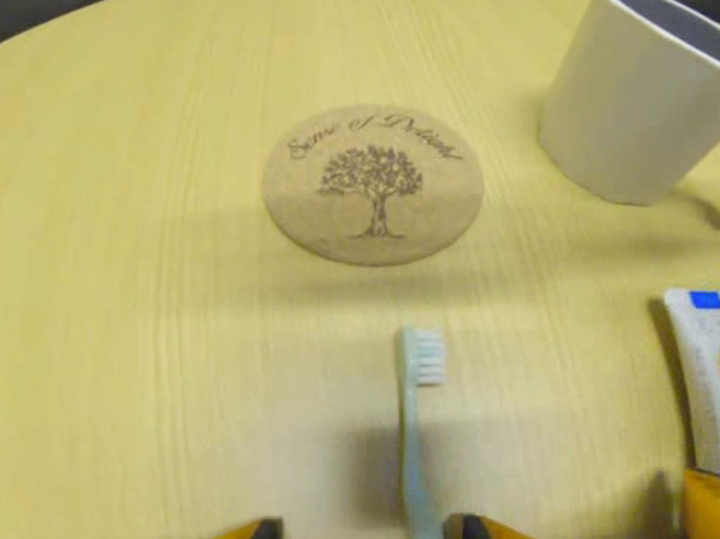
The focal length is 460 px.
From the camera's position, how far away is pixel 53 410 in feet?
0.468

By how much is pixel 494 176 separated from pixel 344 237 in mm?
69

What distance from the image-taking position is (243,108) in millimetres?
195

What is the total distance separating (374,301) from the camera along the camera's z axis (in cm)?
15.8

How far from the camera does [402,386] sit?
138 mm

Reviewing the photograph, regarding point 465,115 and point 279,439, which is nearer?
point 279,439

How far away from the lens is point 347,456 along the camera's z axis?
13.3 centimetres

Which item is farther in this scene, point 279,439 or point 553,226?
point 553,226

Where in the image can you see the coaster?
(372, 183)

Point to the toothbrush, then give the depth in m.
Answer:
(423,525), 0.115 m

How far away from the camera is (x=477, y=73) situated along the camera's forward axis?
0.206 meters

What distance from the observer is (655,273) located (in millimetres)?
163

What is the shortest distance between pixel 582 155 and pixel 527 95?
60 millimetres

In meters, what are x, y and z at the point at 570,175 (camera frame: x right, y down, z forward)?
(0.088, -0.049, 0.177)

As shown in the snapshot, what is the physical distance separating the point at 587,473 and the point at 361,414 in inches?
3.32

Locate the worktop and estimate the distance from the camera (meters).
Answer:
[67, 369], 0.150 meters

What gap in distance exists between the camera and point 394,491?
127 millimetres

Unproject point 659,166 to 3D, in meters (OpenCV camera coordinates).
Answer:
(0.114, -0.052, 0.145)

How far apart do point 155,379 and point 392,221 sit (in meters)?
0.108
